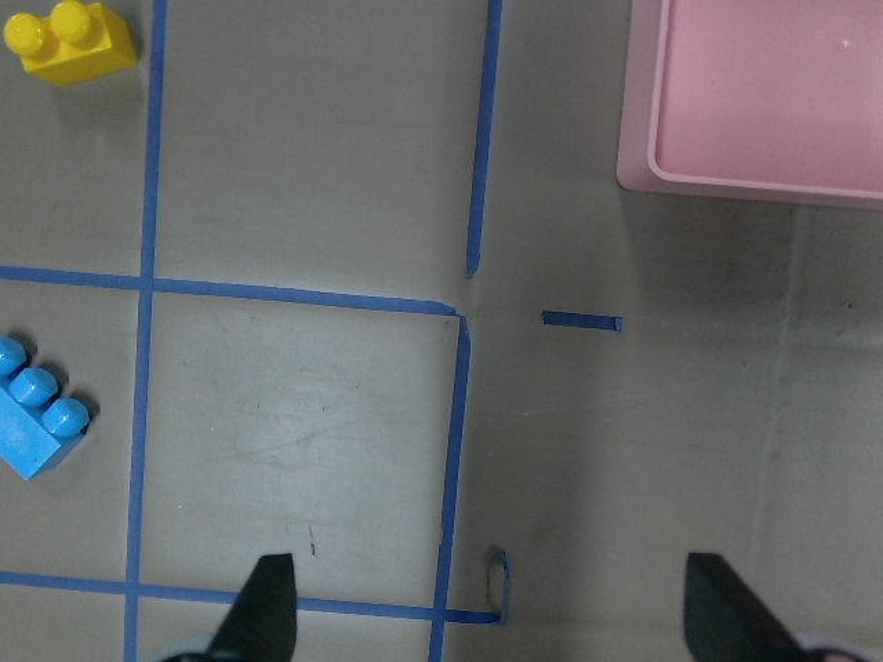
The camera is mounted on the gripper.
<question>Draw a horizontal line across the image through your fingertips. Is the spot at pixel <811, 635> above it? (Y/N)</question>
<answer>N.</answer>
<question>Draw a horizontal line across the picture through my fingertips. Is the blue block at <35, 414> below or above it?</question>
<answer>In the picture, the blue block at <35, 414> is above the fingertips.</answer>
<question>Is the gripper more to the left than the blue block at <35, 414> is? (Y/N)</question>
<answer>N</answer>
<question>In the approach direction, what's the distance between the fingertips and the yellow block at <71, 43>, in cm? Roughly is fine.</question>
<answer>Approx. 28 cm.</answer>
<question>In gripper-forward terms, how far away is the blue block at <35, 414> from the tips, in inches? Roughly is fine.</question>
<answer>Approximately 12 in.</answer>
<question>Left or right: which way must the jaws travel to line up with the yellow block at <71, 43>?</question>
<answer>Confirmed: left.</answer>
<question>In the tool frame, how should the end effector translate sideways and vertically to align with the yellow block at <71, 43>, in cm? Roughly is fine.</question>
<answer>Shift 26 cm to the left and 22 cm up.</answer>
